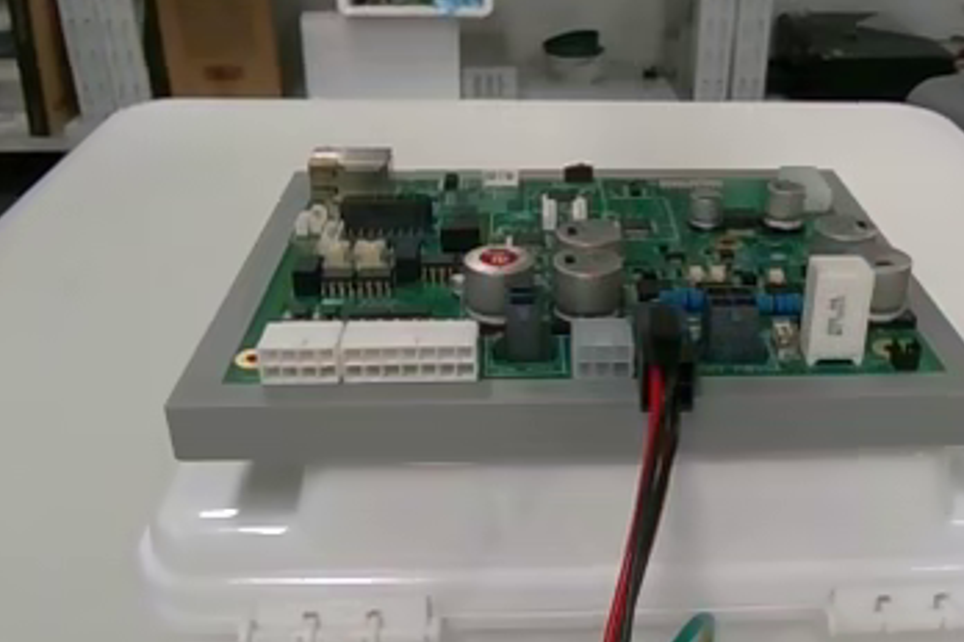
width (the white connector seen at (283, 355))	1.8 centimetres
range to the white connector seen at (283, 355)	25.6 centimetres
